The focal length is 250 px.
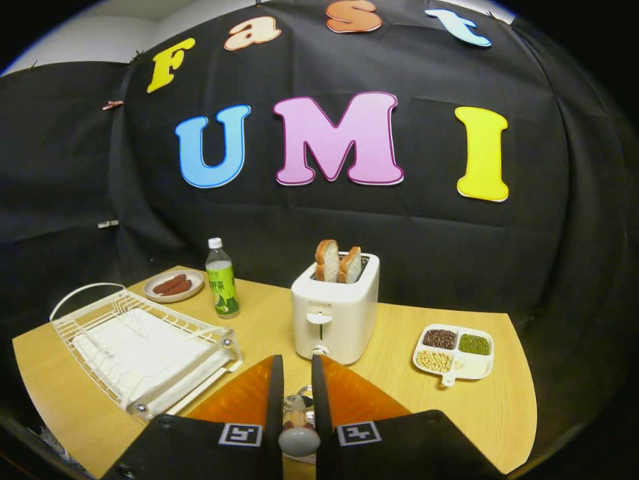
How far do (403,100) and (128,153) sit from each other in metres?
1.111

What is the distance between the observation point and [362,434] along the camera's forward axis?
0.057m

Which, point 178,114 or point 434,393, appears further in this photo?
point 178,114

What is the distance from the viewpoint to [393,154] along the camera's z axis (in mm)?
606

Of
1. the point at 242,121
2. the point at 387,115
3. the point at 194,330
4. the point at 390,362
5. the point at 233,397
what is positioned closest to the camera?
the point at 233,397

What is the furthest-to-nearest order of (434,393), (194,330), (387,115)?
(387,115), (194,330), (434,393)

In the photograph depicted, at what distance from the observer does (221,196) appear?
76.3 cm

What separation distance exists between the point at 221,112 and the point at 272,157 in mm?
270

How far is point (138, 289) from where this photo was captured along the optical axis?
26.43 inches

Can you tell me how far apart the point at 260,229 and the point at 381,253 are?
365mm

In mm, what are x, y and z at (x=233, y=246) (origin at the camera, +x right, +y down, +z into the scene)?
(-283, 24, 804)

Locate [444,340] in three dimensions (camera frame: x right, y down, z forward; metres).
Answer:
(0.242, 0.212, 0.402)

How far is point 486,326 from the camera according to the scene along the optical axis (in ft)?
1.485

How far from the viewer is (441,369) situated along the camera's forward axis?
1.086 feet

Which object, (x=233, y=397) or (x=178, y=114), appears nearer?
(x=233, y=397)

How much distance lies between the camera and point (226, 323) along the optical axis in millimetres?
519

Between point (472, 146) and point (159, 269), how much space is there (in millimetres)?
1274

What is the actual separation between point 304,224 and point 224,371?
0.488 meters

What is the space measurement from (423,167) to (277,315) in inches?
21.99

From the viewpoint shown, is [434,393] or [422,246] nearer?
[434,393]

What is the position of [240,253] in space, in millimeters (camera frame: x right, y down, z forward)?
(-259, 51, 805)

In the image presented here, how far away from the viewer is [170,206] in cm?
84.0

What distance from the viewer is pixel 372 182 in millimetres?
638
